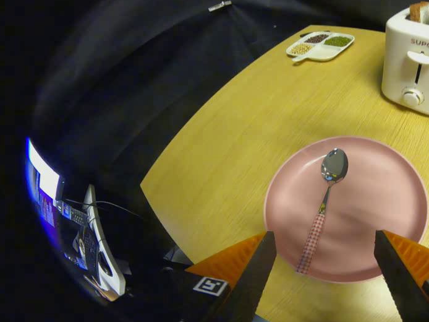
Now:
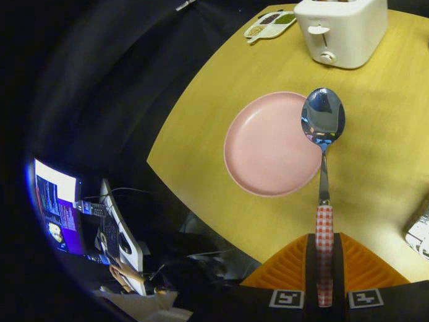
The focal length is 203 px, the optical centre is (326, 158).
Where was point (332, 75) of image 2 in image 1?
[409, 121]
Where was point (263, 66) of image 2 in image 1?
[314, 93]
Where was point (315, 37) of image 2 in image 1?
[407, 68]
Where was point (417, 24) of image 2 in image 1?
out of view
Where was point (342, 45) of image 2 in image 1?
out of view
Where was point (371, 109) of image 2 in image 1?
out of view
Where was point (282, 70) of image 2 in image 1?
[342, 102]
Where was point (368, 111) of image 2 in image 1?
out of view
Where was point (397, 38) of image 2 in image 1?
out of view
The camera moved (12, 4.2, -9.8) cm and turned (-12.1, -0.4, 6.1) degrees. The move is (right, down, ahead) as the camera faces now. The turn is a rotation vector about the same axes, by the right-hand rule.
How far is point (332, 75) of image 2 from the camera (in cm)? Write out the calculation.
Match in image 1: (409, 121)
Lens distortion: too large to triangulate
Estimated depth ≈ 39.4 cm
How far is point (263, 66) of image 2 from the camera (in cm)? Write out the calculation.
Match in image 1: (314, 93)
Lens distortion: too large to triangulate
Estimated depth ≈ 45.1 cm
